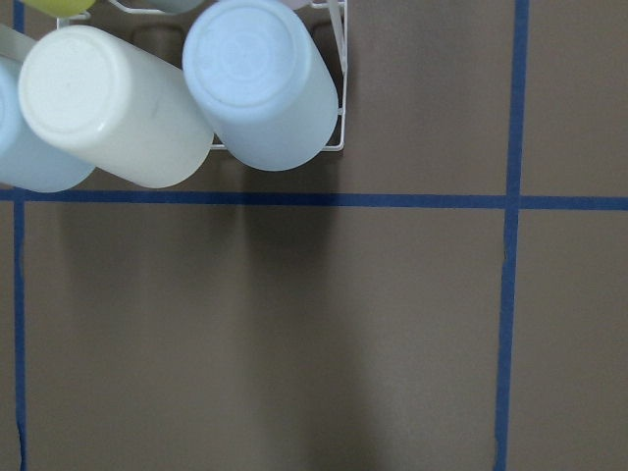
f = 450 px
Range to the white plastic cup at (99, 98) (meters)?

About 0.201 meters

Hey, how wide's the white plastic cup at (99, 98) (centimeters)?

About 5.9 centimeters

